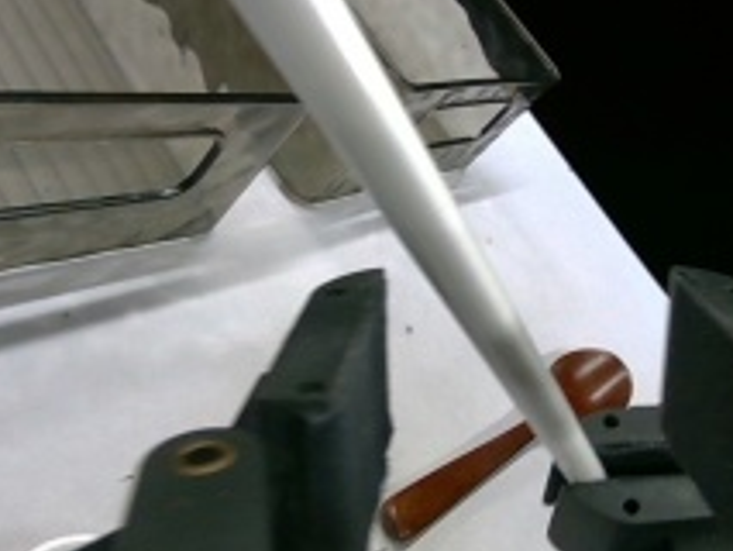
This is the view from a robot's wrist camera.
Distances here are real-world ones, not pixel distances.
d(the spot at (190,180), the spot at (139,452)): 0.08 meters
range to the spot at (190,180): 0.24 meters
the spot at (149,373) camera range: 0.24 meters
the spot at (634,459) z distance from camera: 0.13 meters
